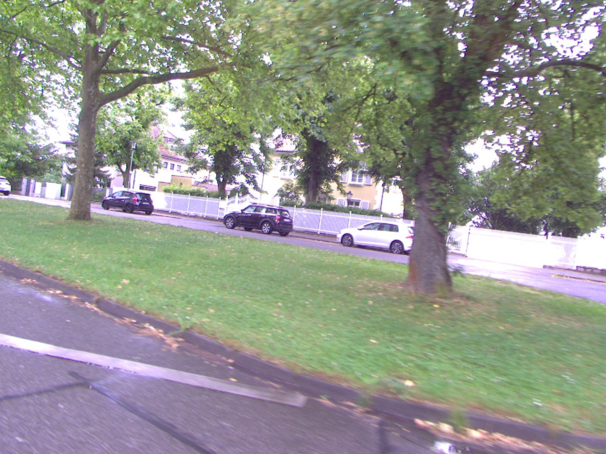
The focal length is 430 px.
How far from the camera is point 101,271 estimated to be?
8.40 m

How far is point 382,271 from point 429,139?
445 cm

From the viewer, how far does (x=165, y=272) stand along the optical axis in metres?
8.72

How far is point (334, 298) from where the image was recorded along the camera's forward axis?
7264 mm

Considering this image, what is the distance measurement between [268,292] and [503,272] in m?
11.4

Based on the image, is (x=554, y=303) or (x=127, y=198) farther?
(x=127, y=198)

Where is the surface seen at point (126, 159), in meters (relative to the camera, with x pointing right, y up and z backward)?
(-16.25, 5.99, -41.73)

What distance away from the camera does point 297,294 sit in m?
7.37

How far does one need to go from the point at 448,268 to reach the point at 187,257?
6.25 m

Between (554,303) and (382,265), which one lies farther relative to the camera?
(382,265)

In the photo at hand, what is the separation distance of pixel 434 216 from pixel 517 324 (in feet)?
7.14

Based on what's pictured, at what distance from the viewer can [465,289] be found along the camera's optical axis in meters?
8.81

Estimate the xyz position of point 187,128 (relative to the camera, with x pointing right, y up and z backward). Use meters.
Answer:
(-9.21, 7.64, -35.77)

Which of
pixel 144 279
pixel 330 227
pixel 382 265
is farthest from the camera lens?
pixel 330 227

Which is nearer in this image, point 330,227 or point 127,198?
point 330,227

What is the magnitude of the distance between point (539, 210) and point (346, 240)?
448 inches

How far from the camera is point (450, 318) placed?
6.47 m

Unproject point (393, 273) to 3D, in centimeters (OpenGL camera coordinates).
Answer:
(233, -114, -1080)

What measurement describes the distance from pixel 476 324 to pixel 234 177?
104 feet

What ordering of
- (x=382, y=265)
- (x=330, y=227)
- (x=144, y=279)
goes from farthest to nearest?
(x=330, y=227) > (x=382, y=265) > (x=144, y=279)

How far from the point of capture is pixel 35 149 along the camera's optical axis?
49590 millimetres

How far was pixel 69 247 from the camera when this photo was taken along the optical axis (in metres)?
11.0

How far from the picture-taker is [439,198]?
7.45m
